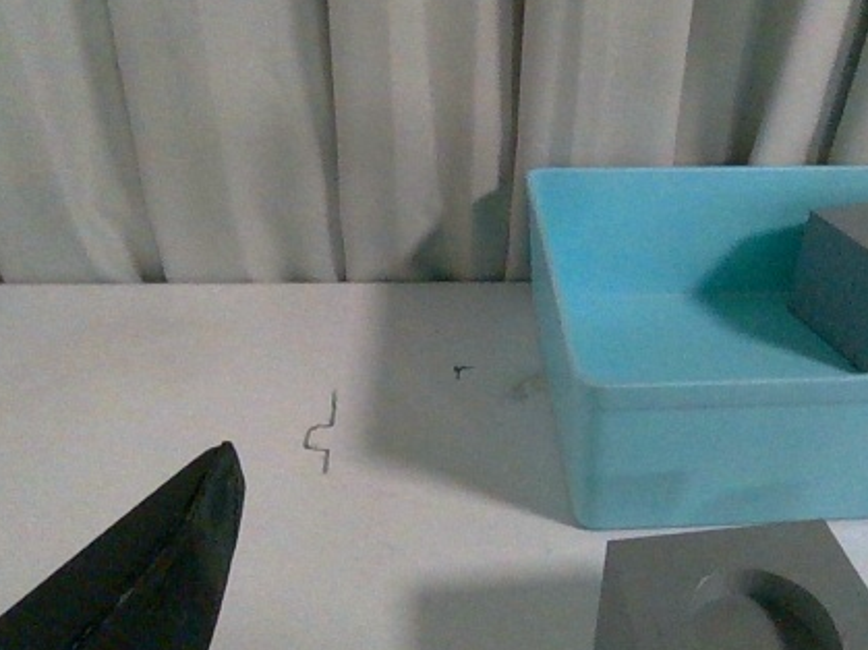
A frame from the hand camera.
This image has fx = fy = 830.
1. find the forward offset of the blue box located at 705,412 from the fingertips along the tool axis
21.7 cm forward.
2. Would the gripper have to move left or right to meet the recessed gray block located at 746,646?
Right!
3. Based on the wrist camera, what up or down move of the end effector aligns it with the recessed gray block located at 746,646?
Nudge it 19.0 cm down.
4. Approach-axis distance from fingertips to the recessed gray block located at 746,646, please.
11.1 cm forward.
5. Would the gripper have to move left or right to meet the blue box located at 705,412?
I'd say right.
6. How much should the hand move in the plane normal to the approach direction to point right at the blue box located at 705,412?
Move 9.1 cm right and 17.0 cm down.
